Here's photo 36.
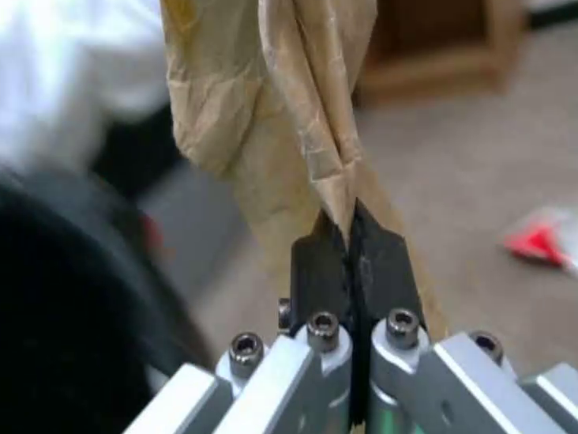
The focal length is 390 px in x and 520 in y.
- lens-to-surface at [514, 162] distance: 71.5 cm
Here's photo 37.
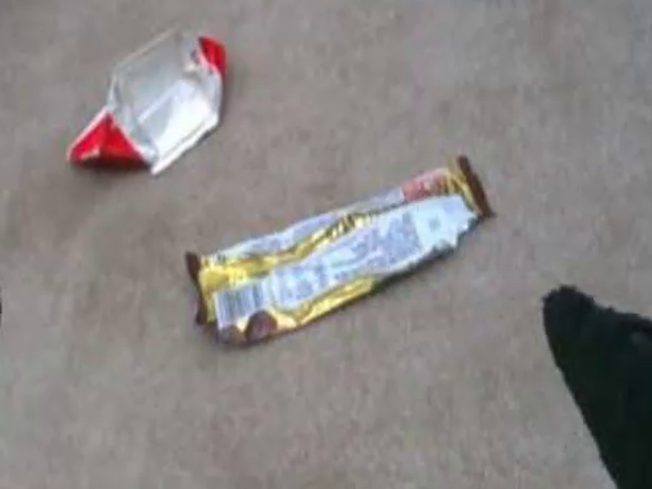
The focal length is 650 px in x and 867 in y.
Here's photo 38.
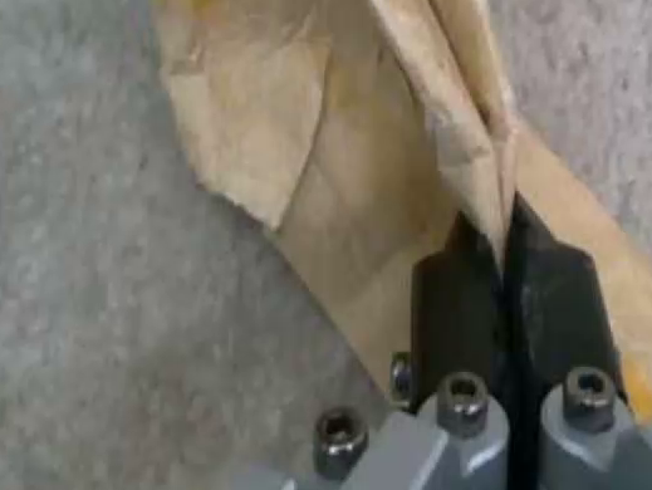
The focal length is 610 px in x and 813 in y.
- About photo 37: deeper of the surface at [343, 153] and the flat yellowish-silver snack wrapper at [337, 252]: The surface at [343, 153]
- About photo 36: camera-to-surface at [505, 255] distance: 56.4 cm
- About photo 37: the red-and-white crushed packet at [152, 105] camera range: 55.8 cm
